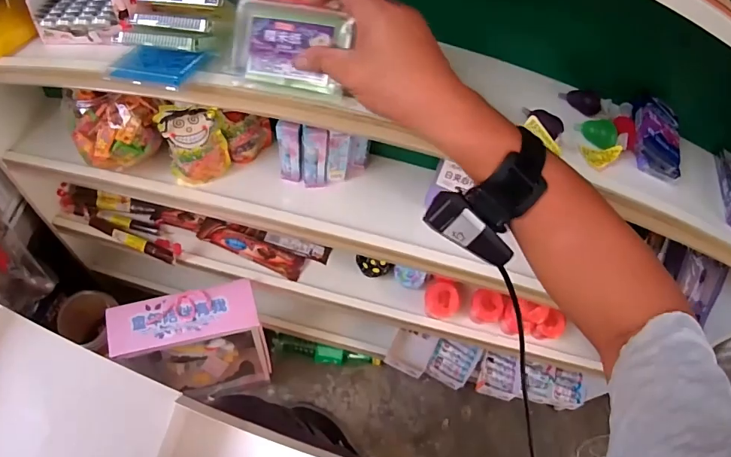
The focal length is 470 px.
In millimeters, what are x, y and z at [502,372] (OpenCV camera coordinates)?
(304, 302, 946)

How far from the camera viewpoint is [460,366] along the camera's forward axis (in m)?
0.936

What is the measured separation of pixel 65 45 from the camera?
0.423 metres

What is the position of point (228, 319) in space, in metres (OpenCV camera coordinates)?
(-0.212, 0.140, 0.689)

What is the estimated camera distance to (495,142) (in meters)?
0.307

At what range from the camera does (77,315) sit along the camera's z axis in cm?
81.6

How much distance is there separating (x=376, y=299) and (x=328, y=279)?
8.9 centimetres

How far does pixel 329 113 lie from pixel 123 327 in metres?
0.508

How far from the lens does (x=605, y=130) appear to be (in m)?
0.414

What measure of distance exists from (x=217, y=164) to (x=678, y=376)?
1.835 feet

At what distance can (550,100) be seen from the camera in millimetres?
450

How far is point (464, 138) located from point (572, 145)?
6.81 inches

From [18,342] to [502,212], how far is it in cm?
41.9

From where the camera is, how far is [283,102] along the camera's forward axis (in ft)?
1.274

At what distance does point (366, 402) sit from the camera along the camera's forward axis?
1001 millimetres

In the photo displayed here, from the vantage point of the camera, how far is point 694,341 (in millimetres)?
259

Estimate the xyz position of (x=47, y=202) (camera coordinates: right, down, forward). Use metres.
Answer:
(-0.615, -0.066, 0.753)
